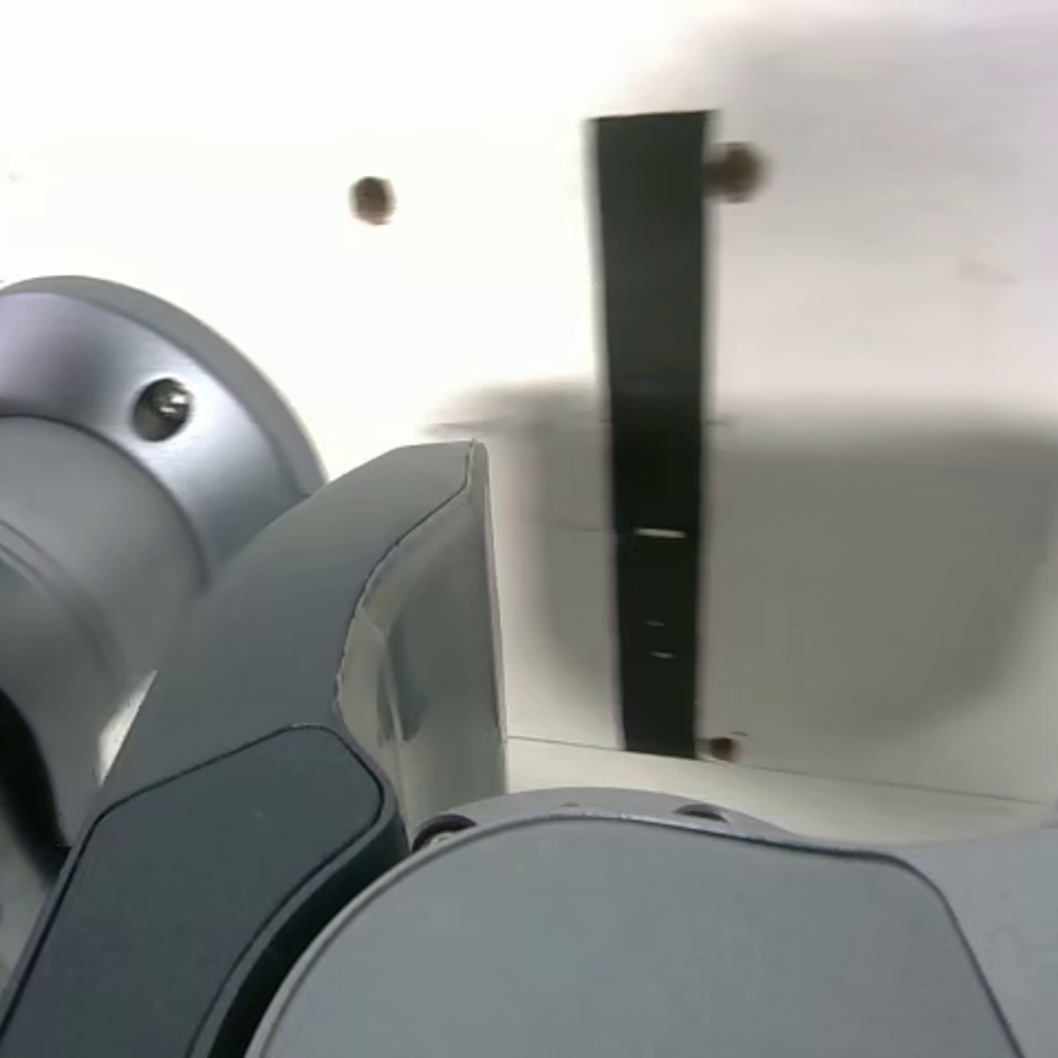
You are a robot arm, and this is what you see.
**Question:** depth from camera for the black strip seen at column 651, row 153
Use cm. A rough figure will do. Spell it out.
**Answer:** Fourteen centimetres.

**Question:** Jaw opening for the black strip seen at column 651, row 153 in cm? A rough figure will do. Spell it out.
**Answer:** Two centimetres.

